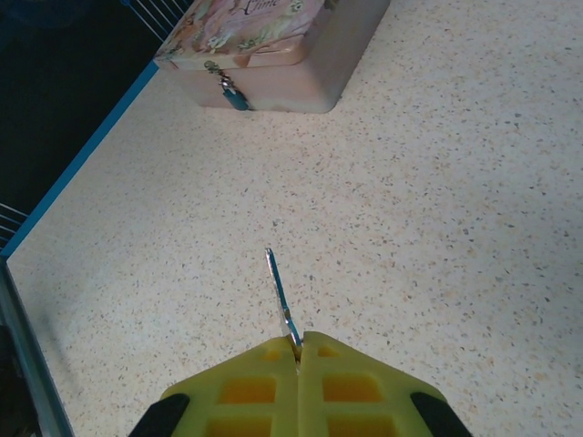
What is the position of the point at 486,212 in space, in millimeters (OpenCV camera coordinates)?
(139, -7, 254)

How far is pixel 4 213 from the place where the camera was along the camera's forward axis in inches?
25.12

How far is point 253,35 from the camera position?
1.170 feet

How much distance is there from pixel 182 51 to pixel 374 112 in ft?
0.804

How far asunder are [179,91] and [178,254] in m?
0.309

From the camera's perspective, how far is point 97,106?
680 millimetres

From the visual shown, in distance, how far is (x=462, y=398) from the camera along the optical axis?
0.694ft

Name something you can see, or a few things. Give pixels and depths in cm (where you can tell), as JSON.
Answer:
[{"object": "key", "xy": [281, 297]}, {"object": "blue padlock", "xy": [235, 94], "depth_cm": 41.2}]

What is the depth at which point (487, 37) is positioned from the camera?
0.324 metres

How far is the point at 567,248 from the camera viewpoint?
22.0 centimetres

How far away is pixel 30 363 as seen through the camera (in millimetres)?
431

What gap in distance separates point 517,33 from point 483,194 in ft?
0.540

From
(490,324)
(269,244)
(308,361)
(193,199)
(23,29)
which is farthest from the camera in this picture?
(23,29)

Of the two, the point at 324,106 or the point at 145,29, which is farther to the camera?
the point at 145,29

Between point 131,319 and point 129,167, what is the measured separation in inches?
10.03

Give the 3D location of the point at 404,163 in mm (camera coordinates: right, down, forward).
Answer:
(95, -51, 306)

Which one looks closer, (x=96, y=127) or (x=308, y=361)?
(x=308, y=361)

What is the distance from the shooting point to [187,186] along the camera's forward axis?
444 mm
